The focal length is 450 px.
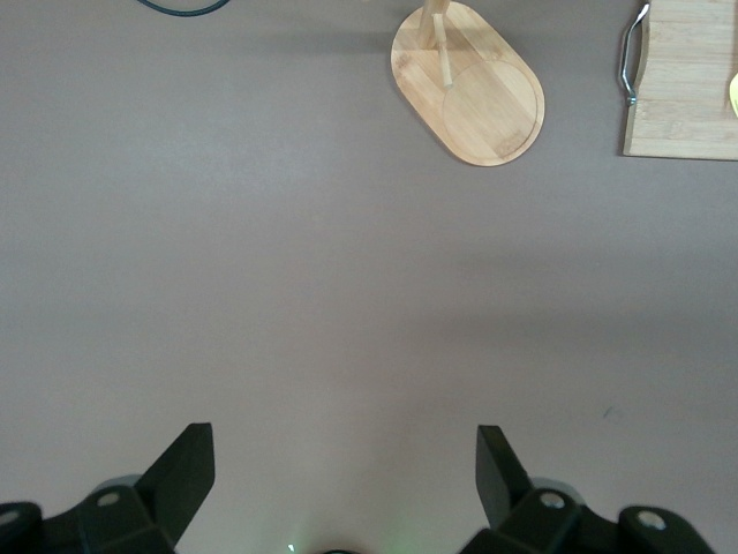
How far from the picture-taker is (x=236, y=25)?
554 millimetres

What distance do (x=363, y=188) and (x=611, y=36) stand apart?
0.362 meters

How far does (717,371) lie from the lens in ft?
2.057

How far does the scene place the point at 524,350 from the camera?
62.4 cm

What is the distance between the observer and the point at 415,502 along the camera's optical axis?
2.190 feet

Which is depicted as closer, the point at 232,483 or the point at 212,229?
the point at 212,229

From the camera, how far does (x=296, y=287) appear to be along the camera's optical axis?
0.612 metres

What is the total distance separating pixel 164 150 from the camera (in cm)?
58.1

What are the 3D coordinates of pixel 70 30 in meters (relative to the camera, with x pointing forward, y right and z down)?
(0.557, -0.379, -0.315)

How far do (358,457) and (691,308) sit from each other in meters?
0.514

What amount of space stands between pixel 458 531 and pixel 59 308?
2.186ft

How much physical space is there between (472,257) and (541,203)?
0.115 metres

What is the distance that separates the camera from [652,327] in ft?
2.023

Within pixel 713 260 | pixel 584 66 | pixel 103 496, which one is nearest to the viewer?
pixel 103 496

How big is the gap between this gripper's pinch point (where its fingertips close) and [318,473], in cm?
54.8

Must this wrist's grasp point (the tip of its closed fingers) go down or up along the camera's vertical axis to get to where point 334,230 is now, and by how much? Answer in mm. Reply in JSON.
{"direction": "up", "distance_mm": 131}

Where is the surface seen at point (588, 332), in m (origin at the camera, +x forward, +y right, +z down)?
(0.619, 0.300, 0.071)

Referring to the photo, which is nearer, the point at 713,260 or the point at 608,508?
the point at 713,260

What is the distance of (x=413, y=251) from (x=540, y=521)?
513 millimetres

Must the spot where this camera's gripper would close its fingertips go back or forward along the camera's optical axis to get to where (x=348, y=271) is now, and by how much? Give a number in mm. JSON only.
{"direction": "forward", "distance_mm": 443}

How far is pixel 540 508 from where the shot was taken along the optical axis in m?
0.101

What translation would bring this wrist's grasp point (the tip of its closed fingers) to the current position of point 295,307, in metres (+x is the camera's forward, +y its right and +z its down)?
(0.452, -0.096, -0.027)

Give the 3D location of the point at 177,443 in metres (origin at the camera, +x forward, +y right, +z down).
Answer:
(0.134, -0.059, 0.049)

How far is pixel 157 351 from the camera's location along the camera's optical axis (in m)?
0.630

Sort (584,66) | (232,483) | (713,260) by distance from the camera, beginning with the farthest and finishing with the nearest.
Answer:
(232,483)
(713,260)
(584,66)

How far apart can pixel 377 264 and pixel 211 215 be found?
232mm
